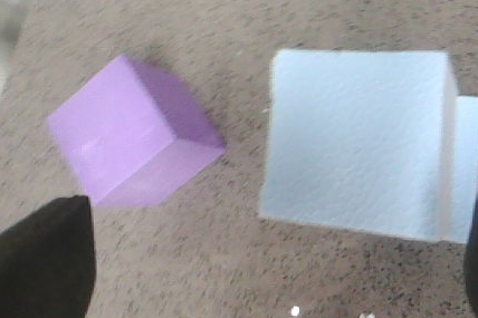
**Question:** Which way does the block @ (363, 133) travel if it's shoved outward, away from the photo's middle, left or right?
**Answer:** Right.

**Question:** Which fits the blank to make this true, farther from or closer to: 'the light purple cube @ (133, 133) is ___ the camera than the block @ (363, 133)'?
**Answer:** Farther from.

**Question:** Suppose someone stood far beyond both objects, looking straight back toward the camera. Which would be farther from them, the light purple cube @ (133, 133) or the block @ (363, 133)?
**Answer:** The block.

